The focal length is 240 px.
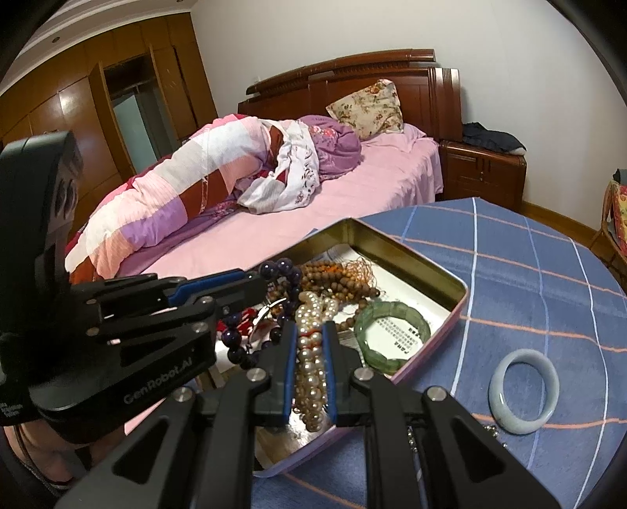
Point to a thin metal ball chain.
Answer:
[491,430]

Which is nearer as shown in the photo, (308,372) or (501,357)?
(308,372)

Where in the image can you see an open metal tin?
[410, 253]

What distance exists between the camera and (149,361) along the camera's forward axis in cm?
6.5

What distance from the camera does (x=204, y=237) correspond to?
0.72m

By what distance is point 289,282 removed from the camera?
173mm

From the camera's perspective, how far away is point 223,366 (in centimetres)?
18.5

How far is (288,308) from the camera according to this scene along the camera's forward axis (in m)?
0.17

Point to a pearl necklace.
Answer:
(313, 376)

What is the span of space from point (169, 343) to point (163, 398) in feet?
0.07

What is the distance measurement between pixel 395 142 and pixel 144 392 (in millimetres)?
1335

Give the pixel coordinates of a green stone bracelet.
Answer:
(392, 317)

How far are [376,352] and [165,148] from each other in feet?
10.42

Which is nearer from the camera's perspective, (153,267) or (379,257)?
(379,257)

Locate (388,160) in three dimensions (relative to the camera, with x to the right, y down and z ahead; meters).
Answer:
(0.368, -0.474, 0.945)

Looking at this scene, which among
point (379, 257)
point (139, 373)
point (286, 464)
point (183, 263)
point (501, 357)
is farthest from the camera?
point (183, 263)

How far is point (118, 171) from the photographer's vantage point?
176.2cm

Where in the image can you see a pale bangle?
(523, 391)

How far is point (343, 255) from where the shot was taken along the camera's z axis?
0.27 m

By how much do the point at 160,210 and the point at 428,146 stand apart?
1.27m

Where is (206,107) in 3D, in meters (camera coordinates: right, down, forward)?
(-1.208, -1.961, 2.268)

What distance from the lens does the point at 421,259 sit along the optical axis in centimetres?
18.9
